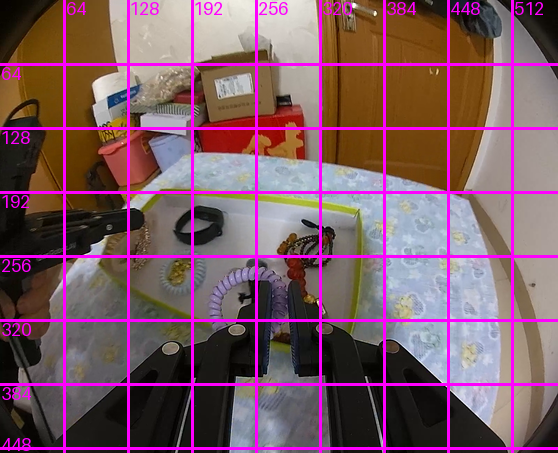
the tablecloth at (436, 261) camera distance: 19.3 centimetres
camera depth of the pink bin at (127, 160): 65.4 centimetres
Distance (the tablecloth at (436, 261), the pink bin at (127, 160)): 95.0 centimetres
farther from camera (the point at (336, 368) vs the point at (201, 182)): the point at (201, 182)
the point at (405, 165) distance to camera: 88.6 centimetres
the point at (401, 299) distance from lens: 17.2 centimetres
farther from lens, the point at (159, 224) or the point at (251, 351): the point at (159, 224)
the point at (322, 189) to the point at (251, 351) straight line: 26.1 centimetres
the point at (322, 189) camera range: 29.7 centimetres
